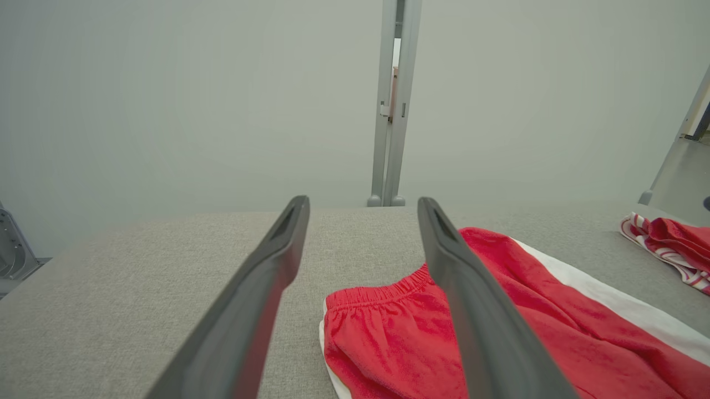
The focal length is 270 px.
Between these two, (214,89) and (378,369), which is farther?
(214,89)

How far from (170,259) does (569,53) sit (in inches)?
38.25

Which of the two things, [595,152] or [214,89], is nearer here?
[214,89]

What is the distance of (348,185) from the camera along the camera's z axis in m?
0.774

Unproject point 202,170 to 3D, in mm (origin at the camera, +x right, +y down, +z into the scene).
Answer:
(-391, -51, 698)

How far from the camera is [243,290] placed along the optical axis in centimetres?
6.6

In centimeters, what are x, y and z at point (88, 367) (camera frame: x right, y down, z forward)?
(-21.7, 14.5, 20.7)

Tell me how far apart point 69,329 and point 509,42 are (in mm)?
915

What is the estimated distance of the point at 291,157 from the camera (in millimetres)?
716

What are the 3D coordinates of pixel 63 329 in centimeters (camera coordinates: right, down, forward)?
(-27.2, 13.1, 23.7)

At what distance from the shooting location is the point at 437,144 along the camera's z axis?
2.450 feet

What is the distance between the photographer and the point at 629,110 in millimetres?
780

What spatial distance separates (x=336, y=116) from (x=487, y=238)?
0.493m

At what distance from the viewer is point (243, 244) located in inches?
13.99

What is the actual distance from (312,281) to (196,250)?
16.5 cm

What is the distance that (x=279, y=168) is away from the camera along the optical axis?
72.5cm

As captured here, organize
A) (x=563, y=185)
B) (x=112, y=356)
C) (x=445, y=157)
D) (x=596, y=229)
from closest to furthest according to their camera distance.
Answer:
1. (x=112, y=356)
2. (x=596, y=229)
3. (x=445, y=157)
4. (x=563, y=185)

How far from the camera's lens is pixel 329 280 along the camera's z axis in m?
0.299

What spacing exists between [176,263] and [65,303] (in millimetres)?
108

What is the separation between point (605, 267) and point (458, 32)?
0.563 metres

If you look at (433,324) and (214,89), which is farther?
(214,89)

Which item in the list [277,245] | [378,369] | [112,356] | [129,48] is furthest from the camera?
[129,48]

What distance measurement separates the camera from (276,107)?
656 mm
